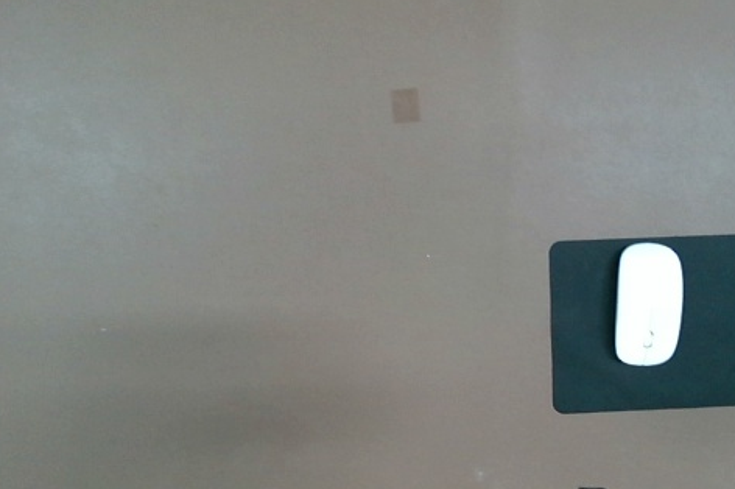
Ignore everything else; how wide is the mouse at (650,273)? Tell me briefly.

A grasp on the mouse at (650,273) requires a jaw opening of about 6.1 centimetres.

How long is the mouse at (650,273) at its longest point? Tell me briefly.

The length of the mouse at (650,273) is about 11.2 centimetres.

